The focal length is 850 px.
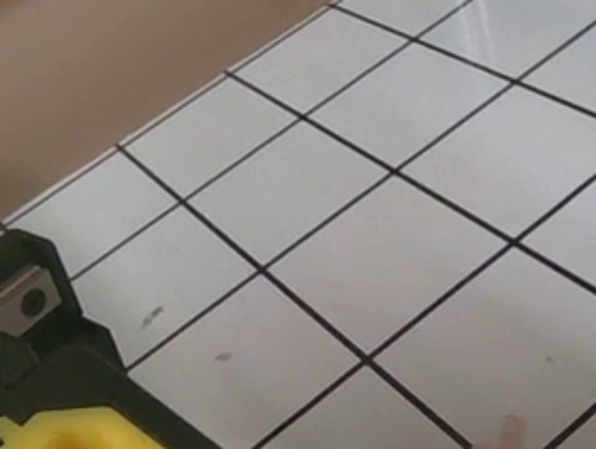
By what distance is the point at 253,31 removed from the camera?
2.440 ft

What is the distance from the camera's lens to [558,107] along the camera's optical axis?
50.5 centimetres

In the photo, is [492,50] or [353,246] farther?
[492,50]

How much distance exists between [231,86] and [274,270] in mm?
210

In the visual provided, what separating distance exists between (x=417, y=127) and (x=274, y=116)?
0.110 m

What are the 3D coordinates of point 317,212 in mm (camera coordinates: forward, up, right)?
(505, 6, 12)

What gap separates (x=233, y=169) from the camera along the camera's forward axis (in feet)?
1.852

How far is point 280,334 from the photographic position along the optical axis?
44.2cm

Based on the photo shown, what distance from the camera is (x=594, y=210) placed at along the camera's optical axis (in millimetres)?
434

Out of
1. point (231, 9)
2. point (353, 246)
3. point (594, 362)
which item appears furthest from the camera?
point (231, 9)

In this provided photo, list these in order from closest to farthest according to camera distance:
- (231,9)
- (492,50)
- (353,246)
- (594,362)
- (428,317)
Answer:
(594,362) → (428,317) → (353,246) → (492,50) → (231,9)

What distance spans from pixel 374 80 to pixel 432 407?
278 millimetres

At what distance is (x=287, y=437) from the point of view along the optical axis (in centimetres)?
39.0

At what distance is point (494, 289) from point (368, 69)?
0.235m

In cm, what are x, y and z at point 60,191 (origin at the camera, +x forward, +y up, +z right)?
(61.5, 2.2, -16.8)

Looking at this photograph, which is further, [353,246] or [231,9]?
[231,9]

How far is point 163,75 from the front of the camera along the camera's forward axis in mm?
715

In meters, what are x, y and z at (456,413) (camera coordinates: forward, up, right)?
(0.370, -0.085, 0.071)

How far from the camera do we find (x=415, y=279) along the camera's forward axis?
0.439 metres

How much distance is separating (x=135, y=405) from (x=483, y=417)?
0.841ft

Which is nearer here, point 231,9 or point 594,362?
point 594,362

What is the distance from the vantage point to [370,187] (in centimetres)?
50.7

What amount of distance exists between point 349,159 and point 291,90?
0.337ft
